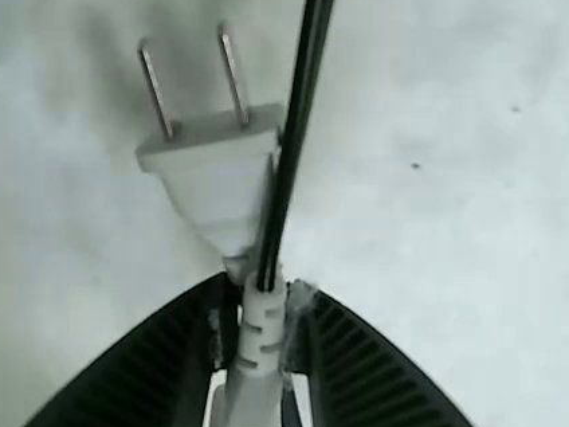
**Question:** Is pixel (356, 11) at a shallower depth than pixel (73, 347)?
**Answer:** yes

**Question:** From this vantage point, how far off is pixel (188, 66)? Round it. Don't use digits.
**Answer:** twelve centimetres

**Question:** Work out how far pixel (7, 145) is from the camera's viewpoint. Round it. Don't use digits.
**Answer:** thirteen centimetres

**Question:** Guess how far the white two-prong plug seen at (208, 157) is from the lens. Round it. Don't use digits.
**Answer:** ten centimetres

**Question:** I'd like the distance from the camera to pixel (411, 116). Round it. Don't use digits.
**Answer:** twelve centimetres

